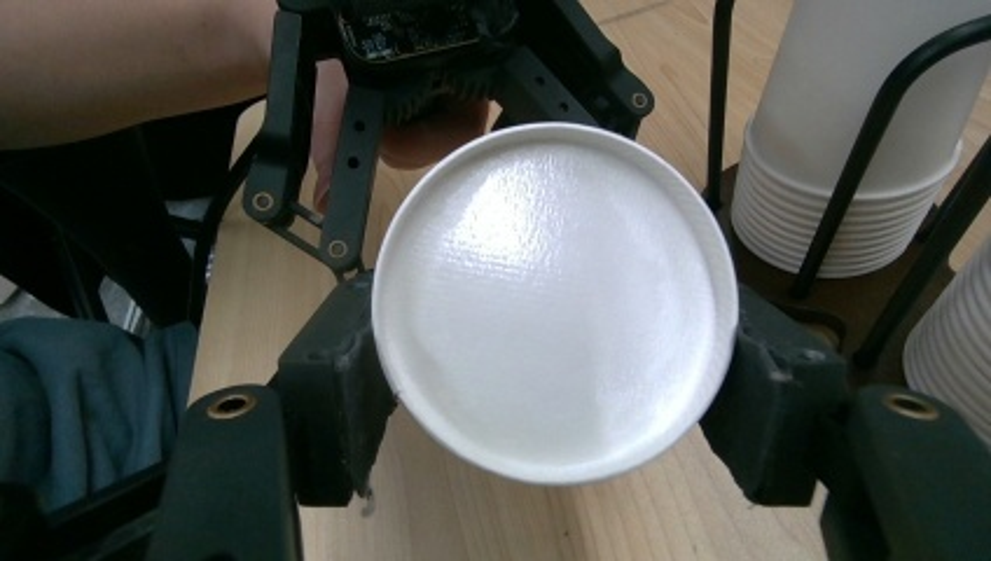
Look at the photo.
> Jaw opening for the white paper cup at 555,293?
About 2.2 inches.
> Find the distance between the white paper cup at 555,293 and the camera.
About 3.1 inches.
